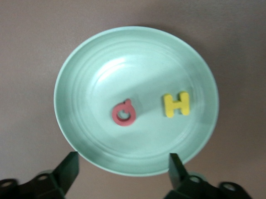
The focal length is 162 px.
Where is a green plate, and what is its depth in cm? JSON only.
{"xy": [74, 124], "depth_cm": 22.5}
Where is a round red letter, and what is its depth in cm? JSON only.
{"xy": [123, 113], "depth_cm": 22.0}
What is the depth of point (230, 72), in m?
0.200
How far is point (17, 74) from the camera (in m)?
0.215
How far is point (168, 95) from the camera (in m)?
0.204
